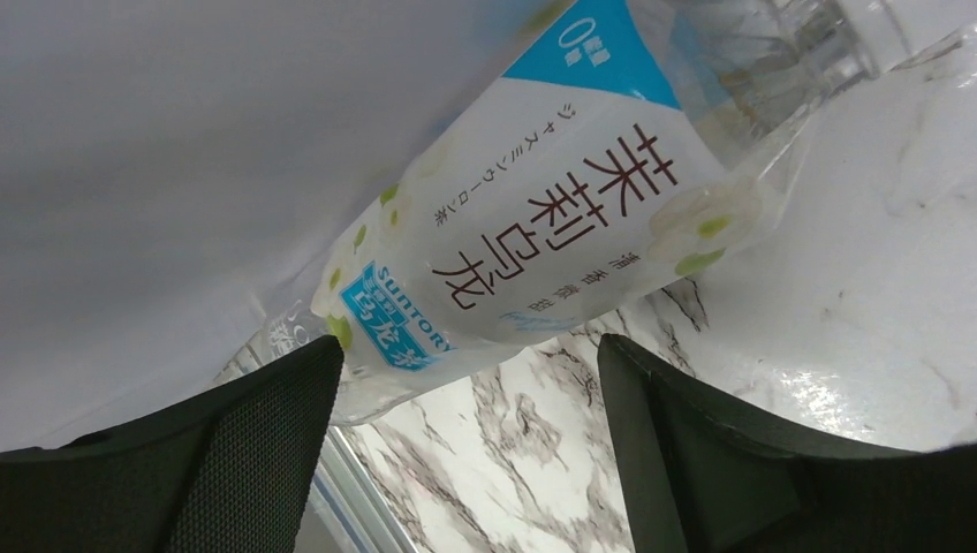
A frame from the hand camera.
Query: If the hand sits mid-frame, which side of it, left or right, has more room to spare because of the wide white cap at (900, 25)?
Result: Left
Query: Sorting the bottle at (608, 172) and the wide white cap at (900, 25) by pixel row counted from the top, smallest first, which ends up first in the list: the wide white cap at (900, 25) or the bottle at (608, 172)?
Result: The wide white cap
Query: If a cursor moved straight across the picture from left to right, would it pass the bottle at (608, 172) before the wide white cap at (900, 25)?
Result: Yes
